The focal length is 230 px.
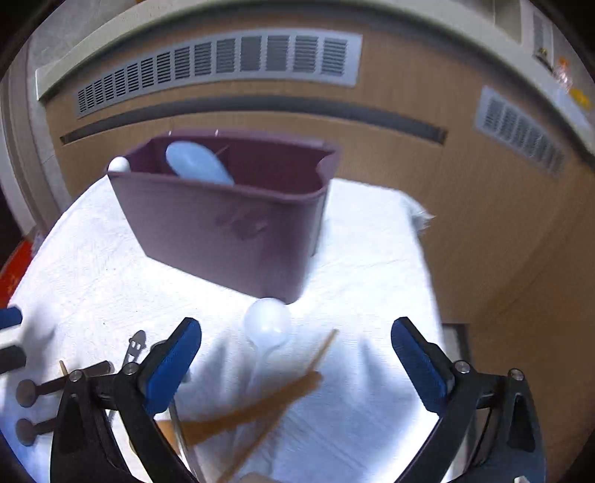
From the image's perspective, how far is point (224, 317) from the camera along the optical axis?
0.169 metres

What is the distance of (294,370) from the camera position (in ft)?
0.474

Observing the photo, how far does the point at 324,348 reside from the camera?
0.516 ft

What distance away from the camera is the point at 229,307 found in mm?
176

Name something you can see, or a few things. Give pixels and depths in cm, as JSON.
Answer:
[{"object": "white plastic spoon", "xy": [267, 323], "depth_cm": 15.8}, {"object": "holder", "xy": [231, 230], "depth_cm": 13.5}]

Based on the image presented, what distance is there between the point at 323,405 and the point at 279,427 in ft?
0.108

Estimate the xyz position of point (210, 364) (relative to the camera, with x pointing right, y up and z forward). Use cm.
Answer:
(-6.1, -8.0, 14.1)

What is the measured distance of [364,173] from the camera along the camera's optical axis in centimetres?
32.9

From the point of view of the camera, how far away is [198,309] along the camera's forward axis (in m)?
0.171

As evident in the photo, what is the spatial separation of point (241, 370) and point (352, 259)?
5.71 inches

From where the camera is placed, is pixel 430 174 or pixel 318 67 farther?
pixel 430 174

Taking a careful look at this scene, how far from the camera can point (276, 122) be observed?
293mm

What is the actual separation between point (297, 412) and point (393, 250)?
187 mm

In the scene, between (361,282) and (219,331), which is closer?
(219,331)

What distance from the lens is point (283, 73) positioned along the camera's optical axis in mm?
237

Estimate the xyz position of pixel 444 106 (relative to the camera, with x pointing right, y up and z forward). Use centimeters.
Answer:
(21.1, 20.7, 22.4)

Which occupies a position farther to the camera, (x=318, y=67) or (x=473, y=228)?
(x=473, y=228)

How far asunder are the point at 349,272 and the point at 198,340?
14.9 cm
